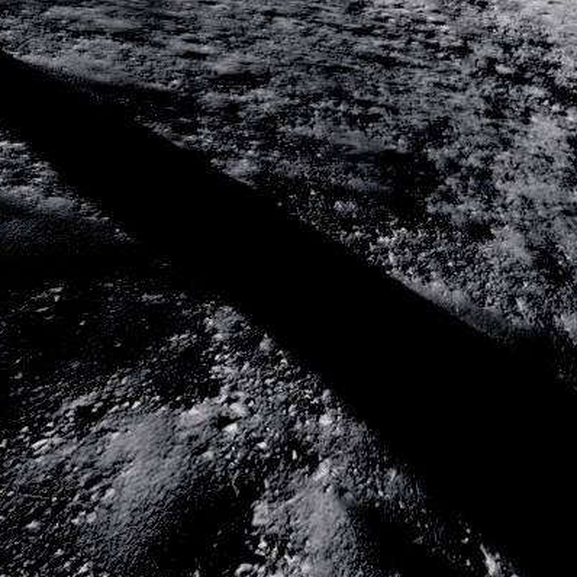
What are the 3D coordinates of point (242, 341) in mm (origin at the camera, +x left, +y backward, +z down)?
(325, -3129, 352)

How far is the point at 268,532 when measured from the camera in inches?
84.1

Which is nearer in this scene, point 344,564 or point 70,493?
point 70,493

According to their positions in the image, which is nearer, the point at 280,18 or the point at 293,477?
the point at 293,477

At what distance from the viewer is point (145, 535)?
6.09 ft

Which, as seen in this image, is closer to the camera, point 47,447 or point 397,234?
point 47,447

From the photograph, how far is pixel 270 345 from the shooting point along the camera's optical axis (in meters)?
3.23

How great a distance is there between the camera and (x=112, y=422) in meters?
2.17

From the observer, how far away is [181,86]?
7125 millimetres

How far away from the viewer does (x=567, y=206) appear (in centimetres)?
924

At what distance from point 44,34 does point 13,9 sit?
37.4 inches

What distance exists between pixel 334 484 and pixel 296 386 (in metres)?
0.66

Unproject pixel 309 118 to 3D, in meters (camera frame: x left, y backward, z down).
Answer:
(-0.32, -7.96, -2.95)

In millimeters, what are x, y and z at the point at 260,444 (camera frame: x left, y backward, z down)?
(166, -2508, 825)

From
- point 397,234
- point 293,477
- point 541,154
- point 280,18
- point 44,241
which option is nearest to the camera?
point 293,477

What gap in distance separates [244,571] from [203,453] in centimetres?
54

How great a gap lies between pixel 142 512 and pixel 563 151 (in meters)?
13.2

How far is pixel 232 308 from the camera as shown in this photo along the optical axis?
11.1ft

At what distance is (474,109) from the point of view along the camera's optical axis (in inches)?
473

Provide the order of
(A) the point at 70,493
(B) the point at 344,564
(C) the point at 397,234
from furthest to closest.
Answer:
(C) the point at 397,234
(B) the point at 344,564
(A) the point at 70,493

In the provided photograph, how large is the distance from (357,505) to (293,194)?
12.6 feet

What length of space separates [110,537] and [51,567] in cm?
23

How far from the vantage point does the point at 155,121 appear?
5.68 m
